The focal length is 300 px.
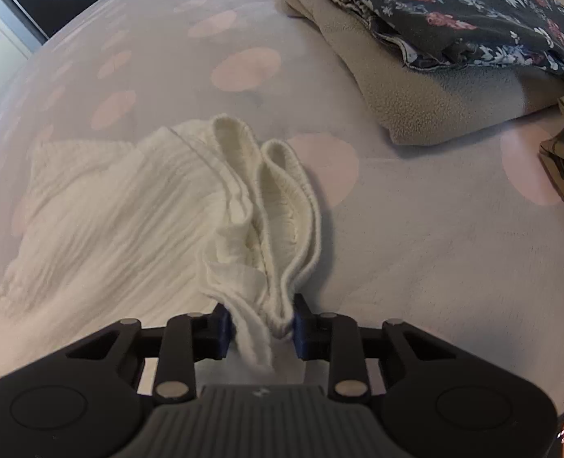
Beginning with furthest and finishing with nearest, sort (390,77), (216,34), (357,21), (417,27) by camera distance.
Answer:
(216,34) → (357,21) → (390,77) → (417,27)

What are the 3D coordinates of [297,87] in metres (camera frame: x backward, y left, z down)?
(-0.245, -0.015, -0.122)

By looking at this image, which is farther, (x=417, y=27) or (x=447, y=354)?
(x=417, y=27)

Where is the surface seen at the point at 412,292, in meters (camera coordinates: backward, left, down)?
(-0.156, -0.073, 0.035)

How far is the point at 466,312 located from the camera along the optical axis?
5.63 inches

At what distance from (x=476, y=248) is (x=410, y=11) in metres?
0.145

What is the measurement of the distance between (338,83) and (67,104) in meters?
0.444

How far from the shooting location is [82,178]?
17.5cm

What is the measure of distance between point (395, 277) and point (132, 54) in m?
0.484

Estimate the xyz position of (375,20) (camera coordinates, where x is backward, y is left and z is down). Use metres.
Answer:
(-0.164, -0.065, -0.140)

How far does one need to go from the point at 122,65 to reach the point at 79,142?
11.30 inches

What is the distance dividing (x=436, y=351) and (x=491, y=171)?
0.514 feet

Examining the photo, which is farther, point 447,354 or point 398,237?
point 398,237

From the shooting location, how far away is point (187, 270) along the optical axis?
0.514 feet

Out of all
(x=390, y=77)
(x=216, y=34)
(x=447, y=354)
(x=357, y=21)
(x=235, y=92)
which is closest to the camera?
(x=447, y=354)

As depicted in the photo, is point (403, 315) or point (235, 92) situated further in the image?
point (235, 92)

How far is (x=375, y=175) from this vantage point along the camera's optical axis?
191 millimetres

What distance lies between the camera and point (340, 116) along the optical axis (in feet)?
0.720

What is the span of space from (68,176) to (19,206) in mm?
245

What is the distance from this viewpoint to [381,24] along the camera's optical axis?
6.44 inches

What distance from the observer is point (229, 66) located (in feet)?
0.939

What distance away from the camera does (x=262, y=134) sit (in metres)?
0.232

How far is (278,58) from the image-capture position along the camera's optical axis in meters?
0.271
